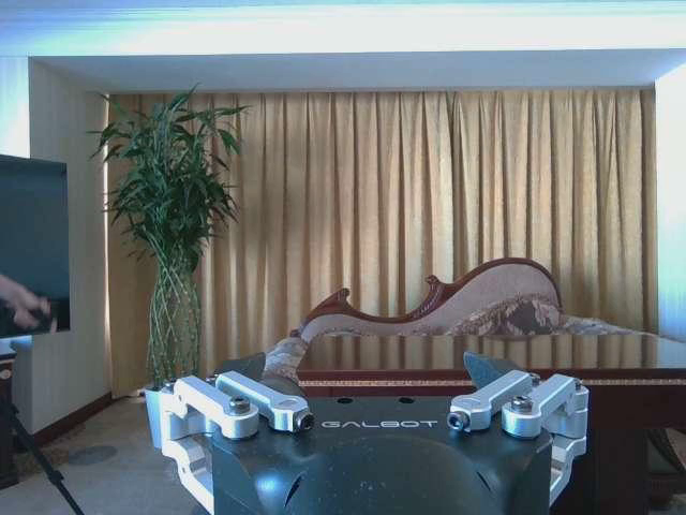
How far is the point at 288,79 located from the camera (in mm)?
2833

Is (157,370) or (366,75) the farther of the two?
(366,75)

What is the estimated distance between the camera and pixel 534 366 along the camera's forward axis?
3.489 feet

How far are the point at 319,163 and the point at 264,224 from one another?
2.065ft

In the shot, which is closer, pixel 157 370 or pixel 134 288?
pixel 157 370

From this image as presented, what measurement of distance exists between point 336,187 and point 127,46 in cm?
158.2

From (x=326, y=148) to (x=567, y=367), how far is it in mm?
2536

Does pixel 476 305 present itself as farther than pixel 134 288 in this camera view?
No

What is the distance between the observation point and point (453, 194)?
3.206 m

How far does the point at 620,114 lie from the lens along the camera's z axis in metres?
3.236

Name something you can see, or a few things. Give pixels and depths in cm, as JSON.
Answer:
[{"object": "table", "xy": [557, 352], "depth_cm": 120.9}]

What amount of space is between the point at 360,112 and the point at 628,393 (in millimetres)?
2680

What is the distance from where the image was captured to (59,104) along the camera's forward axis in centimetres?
267.8

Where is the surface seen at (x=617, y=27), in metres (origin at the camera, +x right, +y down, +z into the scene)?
(1.554, -1.343, 2.388)

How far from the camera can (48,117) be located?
8.496ft

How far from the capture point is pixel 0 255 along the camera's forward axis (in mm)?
2115

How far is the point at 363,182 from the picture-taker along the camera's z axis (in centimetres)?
321.0

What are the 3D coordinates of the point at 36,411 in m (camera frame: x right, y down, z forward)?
(-1.810, 0.871, 2.463)
